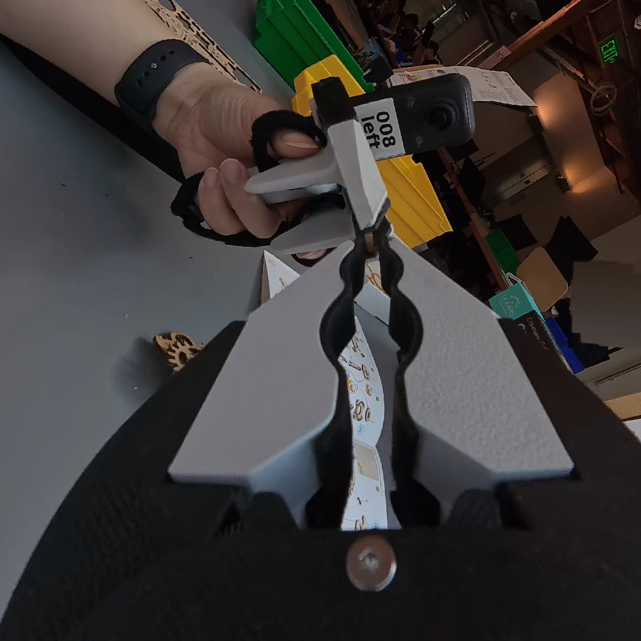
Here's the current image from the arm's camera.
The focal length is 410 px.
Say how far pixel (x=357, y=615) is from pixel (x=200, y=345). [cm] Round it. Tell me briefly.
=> Looks like 24 cm.
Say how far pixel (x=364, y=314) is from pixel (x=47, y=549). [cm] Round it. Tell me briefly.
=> Looks like 45 cm.
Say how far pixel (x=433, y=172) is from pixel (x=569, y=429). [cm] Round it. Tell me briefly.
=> Looks like 375 cm.
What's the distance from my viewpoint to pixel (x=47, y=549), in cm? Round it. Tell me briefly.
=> About 7 cm from the camera.
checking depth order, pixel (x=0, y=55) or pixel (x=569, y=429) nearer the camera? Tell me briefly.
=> Closer: pixel (x=569, y=429)
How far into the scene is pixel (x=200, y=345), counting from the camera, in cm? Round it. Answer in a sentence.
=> I'd say 28 cm.
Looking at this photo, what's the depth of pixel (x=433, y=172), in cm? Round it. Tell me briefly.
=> Maybe 343 cm.
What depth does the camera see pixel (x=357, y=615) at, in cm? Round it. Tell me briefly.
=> 5 cm from the camera.
